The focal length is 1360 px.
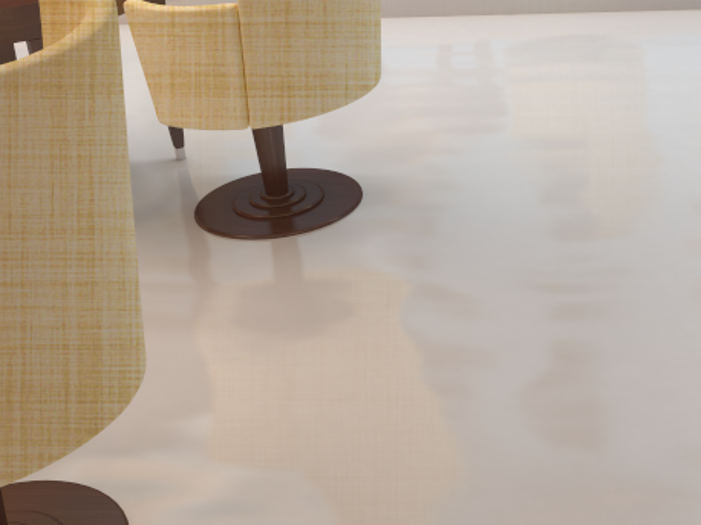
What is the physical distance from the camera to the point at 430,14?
5.41 metres

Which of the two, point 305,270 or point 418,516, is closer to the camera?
point 418,516

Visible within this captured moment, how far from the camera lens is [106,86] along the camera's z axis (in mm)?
2064

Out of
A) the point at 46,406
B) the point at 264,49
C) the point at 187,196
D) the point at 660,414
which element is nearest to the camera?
the point at 46,406

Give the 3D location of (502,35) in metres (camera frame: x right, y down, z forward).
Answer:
(0.57, -0.86, 5.07)

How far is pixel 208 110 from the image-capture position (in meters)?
3.41

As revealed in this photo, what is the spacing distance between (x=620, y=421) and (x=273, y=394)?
747mm

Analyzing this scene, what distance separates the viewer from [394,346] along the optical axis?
10.0 feet

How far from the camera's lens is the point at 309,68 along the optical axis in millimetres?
3378

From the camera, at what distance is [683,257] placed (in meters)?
3.27

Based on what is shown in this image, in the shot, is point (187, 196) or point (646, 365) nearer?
point (646, 365)

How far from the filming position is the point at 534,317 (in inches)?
122

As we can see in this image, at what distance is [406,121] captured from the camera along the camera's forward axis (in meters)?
4.35

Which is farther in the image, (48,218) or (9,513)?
(9,513)

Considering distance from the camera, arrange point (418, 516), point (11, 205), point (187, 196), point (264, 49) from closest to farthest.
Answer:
point (11, 205) → point (418, 516) → point (264, 49) → point (187, 196)

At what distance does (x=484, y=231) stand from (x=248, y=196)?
0.74 m

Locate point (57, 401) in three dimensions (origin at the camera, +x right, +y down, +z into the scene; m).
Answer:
(-0.44, 0.21, 2.11)

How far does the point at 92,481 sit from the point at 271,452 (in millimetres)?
353

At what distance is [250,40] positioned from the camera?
330 cm

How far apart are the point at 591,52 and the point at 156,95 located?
1895mm

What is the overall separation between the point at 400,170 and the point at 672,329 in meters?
1.23

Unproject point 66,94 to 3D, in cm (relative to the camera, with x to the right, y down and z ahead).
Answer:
(-40, -24, 196)

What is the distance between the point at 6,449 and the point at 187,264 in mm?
1523
